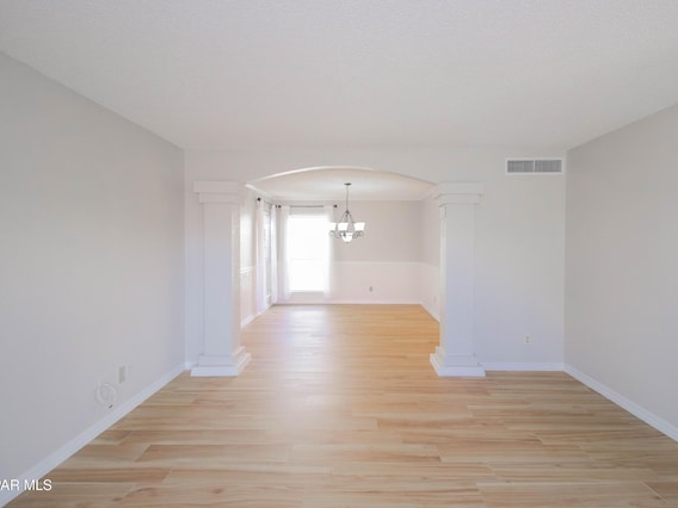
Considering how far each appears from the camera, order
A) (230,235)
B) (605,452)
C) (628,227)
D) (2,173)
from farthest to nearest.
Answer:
(230,235)
(628,227)
(605,452)
(2,173)

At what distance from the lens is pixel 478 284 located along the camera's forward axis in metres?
3.70

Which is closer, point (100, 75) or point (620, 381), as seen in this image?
point (100, 75)

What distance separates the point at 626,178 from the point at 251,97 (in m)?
3.13

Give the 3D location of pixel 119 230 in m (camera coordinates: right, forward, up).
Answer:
(-1.76, 2.84, 0.19)

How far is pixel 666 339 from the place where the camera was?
8.07ft

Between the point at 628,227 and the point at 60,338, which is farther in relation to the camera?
the point at 628,227

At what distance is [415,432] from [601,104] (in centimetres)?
278

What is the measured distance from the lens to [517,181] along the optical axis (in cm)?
365

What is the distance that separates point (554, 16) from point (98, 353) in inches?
137

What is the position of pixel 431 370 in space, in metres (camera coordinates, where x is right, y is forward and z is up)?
(1.04, 3.80, -1.30)

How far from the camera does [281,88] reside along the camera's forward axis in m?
2.26

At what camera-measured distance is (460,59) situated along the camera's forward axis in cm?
186

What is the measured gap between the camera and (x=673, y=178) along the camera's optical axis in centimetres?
242

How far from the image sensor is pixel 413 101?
2433 mm

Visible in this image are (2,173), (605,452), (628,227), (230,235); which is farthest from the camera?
(230,235)

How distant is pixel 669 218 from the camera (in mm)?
2451

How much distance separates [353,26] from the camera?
1602 mm

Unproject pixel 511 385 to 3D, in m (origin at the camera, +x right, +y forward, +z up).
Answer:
(1.73, 3.35, -1.31)

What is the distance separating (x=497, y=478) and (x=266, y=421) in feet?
5.58

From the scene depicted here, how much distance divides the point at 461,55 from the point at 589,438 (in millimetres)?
2767

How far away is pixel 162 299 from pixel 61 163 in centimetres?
154

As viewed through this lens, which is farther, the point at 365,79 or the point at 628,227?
the point at 628,227
